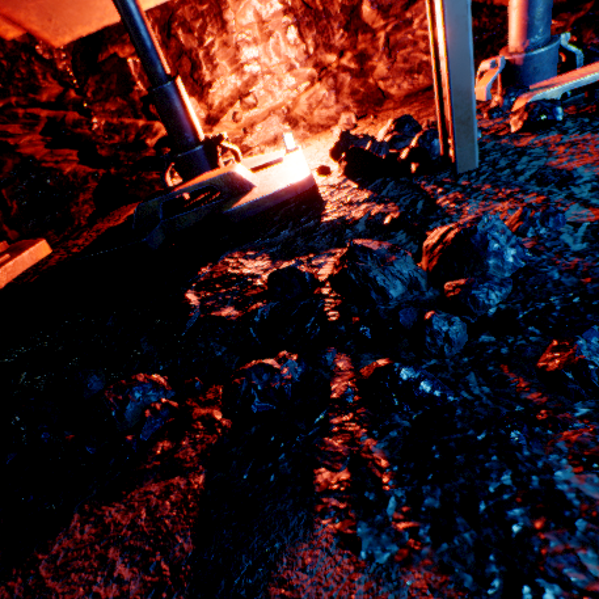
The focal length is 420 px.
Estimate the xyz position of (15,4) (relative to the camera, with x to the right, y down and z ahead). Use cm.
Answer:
(-184, -188, 279)

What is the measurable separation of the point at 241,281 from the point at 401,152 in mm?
1509

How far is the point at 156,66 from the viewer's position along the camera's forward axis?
3089mm

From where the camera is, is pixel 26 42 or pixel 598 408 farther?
pixel 26 42

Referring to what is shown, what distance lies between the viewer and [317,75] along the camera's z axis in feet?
16.9

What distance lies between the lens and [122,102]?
5.16 m

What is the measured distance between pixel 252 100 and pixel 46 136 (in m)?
2.70

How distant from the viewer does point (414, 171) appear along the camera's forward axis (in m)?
2.34

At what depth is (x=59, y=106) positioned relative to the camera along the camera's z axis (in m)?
5.10

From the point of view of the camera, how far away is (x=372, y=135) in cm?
366

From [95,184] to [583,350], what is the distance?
234 inches

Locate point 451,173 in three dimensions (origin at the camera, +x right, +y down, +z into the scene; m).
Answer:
(0.78, -0.64, 2.28)

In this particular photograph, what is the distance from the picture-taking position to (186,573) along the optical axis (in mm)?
837

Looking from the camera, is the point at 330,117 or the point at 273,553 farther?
the point at 330,117

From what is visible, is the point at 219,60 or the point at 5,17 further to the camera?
the point at 219,60

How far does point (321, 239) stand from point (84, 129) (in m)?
4.60

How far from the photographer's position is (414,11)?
5.11 meters

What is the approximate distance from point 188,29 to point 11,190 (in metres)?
3.22

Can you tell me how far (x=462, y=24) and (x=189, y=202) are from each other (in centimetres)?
208

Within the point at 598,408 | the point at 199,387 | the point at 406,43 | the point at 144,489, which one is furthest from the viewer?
the point at 406,43

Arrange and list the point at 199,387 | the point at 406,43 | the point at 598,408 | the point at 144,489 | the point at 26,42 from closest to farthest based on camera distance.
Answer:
the point at 598,408, the point at 144,489, the point at 199,387, the point at 26,42, the point at 406,43

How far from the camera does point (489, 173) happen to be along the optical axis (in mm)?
2123

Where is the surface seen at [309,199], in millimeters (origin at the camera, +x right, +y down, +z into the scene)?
(54, -572, 2532)
